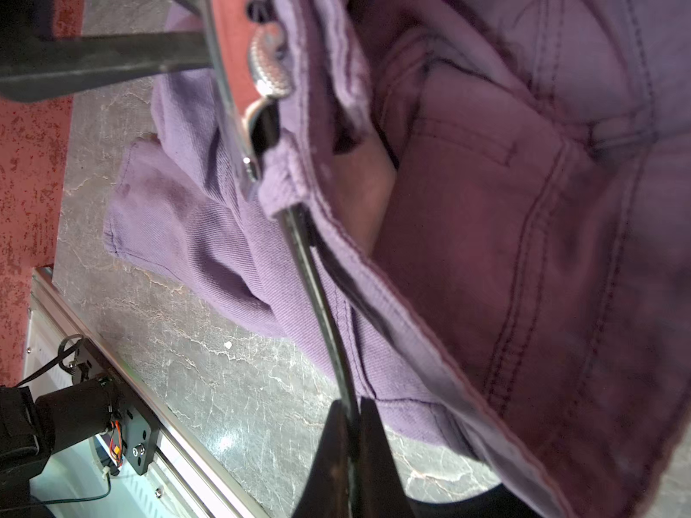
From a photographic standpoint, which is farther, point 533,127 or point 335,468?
point 533,127

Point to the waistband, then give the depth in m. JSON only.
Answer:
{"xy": [527, 225], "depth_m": 0.118}

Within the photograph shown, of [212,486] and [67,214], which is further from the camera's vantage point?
[67,214]

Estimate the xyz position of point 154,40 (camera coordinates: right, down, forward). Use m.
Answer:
(-0.066, -0.070, 0.101)

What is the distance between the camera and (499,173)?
119 mm

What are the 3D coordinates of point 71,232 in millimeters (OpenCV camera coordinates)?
(-423, -38, 458)

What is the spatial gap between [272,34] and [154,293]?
0.362 metres

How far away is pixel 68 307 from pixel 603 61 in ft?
2.195

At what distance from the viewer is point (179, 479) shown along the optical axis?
341mm

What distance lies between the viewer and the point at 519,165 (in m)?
0.118

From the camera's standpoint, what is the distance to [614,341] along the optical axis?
0.114 meters

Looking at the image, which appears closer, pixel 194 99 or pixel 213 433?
pixel 194 99

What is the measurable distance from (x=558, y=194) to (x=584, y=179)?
12 millimetres

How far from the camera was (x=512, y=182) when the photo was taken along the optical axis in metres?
0.119

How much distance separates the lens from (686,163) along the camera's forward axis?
10.1 cm

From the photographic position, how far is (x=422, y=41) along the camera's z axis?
0.134 metres

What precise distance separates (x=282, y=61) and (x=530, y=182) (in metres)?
0.105

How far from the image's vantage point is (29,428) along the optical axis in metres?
0.309
